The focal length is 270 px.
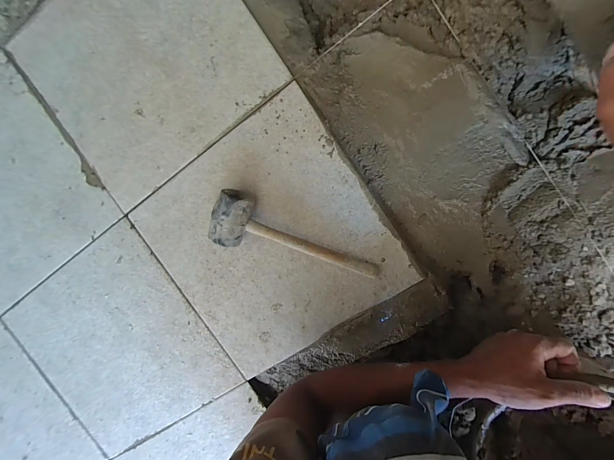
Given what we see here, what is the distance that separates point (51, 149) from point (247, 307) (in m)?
0.495

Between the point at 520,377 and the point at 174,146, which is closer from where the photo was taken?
the point at 520,377

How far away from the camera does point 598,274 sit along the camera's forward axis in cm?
46.7

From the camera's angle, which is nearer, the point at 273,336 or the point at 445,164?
the point at 445,164

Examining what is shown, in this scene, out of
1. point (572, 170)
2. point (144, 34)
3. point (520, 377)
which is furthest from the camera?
point (144, 34)

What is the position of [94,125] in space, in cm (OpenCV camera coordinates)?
(-39.7, -19.5, 50.9)

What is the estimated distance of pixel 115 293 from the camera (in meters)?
0.554

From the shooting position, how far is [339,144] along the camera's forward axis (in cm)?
47.4

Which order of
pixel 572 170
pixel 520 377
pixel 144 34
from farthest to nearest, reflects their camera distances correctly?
pixel 144 34 → pixel 572 170 → pixel 520 377

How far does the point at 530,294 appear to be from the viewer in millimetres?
509

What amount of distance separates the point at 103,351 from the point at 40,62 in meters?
0.583

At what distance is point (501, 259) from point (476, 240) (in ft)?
0.170

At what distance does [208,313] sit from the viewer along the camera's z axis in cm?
53.2

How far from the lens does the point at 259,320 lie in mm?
521

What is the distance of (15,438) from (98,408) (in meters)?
0.248

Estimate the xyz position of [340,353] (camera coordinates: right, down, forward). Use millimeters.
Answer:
(63, 232, 513)

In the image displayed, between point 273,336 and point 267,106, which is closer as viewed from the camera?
point 267,106

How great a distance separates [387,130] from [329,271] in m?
0.262

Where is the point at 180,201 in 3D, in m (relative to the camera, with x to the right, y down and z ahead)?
(-0.234, -0.053, 0.506)

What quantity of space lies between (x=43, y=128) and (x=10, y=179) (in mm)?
155

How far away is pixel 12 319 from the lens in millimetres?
596

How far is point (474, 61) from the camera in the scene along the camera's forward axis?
416 millimetres

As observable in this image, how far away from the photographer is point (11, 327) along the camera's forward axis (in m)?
0.606
